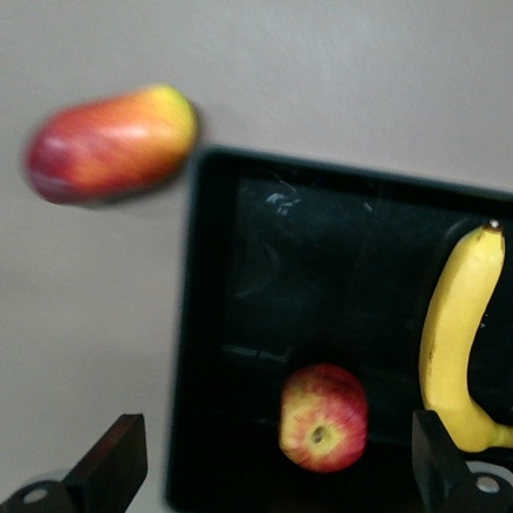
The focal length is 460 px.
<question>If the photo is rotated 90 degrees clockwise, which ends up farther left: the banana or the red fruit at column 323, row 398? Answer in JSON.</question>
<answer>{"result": "the red fruit"}</answer>
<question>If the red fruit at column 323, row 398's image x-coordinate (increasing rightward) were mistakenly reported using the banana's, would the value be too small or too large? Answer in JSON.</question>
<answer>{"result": "too large"}</answer>
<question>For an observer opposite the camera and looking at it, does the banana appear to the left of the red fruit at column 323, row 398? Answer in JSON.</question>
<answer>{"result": "yes"}</answer>
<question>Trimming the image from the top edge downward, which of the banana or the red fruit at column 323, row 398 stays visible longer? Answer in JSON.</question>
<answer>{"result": "the red fruit"}</answer>
